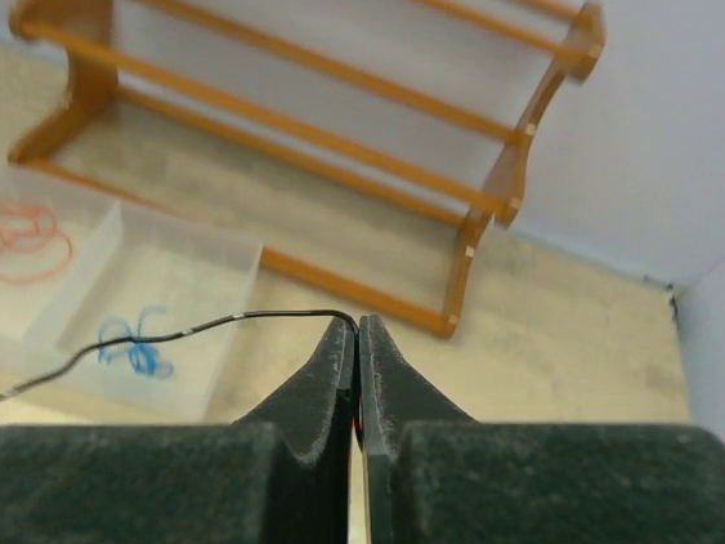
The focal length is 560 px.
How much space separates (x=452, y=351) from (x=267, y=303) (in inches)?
7.86

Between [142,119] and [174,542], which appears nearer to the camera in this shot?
[174,542]

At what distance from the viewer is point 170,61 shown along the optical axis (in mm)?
662

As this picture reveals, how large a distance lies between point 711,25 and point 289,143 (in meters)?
0.470

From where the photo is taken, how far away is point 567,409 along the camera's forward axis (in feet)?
1.909

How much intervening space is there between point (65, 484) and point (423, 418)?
0.054 meters

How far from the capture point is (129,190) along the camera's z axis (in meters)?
0.617

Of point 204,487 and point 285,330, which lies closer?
point 204,487

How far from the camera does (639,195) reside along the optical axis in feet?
2.255

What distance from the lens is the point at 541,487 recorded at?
3.2 centimetres

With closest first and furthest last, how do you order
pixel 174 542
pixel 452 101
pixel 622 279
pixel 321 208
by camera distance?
pixel 174 542
pixel 452 101
pixel 321 208
pixel 622 279

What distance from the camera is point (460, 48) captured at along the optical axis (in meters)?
0.594

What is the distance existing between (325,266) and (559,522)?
593mm

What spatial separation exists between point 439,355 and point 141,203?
353 mm

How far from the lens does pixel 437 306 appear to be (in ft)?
2.056

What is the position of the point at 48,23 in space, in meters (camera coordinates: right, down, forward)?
(-0.300, -0.236, 0.526)

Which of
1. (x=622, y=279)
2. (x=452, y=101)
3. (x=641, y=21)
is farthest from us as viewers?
(x=622, y=279)

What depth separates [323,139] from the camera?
509 mm

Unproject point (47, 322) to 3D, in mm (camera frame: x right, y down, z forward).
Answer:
(-267, 43, 470)

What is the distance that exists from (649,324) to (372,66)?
465 millimetres

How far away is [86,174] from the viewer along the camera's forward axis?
0.614 metres

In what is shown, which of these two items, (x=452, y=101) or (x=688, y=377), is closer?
(x=452, y=101)

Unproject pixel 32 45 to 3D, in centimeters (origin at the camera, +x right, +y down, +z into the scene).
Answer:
(-43.9, -30.1, 73.4)
